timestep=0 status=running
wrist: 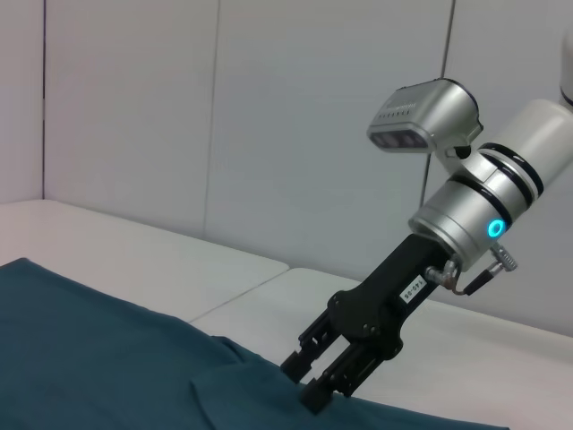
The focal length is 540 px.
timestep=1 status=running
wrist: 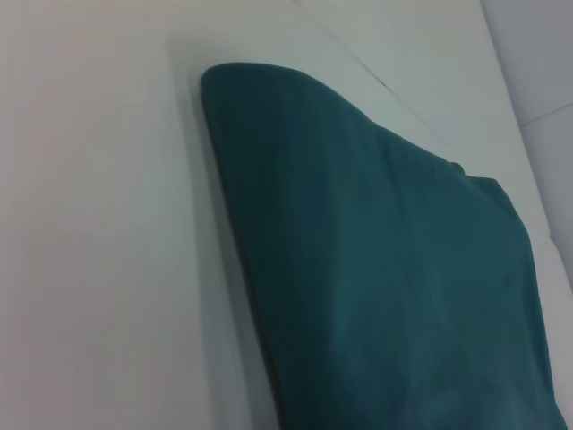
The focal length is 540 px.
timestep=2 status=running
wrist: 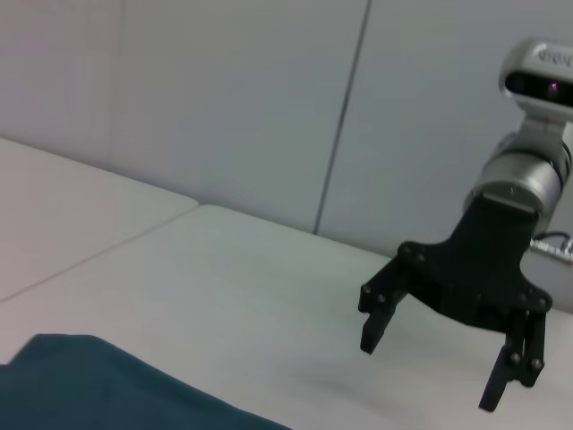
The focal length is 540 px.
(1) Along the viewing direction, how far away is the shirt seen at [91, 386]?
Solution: About 41.7 cm
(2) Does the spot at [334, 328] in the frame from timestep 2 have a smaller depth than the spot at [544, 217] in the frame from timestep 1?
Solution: Yes
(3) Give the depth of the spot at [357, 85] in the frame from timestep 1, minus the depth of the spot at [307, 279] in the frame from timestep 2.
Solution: -31.6 cm
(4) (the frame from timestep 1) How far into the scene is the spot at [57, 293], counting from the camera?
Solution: About 14.7 cm
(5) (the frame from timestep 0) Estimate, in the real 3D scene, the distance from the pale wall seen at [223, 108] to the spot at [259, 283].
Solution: About 33.5 cm
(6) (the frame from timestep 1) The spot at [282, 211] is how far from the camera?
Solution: About 20.6 cm
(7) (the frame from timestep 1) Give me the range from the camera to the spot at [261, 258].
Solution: About 20.6 cm
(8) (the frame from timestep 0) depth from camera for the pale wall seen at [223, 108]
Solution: About 96.7 cm
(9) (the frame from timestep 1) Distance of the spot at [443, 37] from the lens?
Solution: About 64.9 cm
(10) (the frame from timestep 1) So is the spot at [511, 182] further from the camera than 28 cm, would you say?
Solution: Yes
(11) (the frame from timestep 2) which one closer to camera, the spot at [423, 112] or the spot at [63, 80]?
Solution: The spot at [423, 112]
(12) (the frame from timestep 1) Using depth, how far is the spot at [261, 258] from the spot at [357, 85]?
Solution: About 21.4 cm
